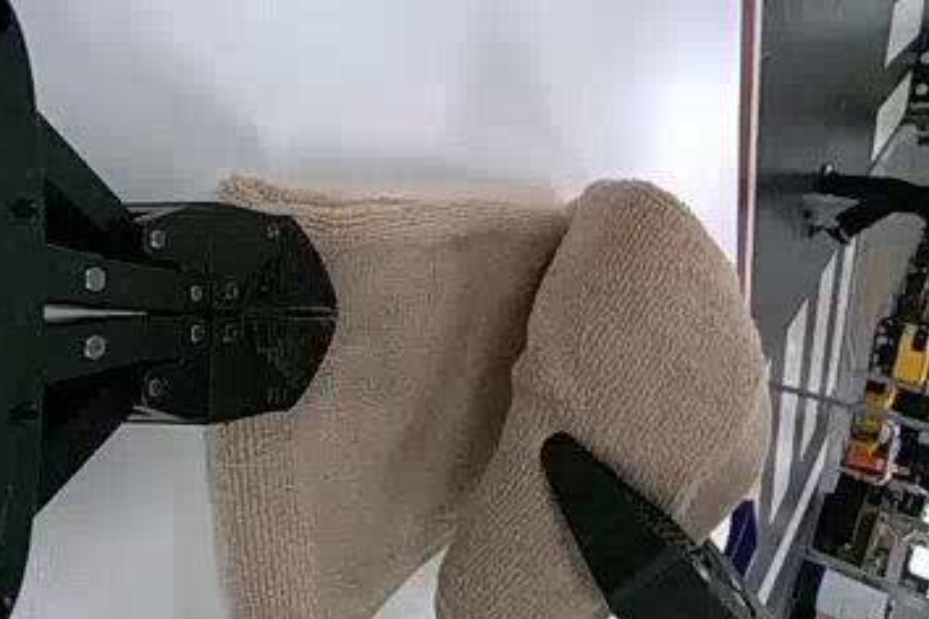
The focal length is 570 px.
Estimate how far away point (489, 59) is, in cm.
24.0
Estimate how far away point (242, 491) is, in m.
0.18
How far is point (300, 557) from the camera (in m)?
0.20
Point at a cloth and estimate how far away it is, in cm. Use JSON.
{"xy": [636, 373], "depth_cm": 18.0}
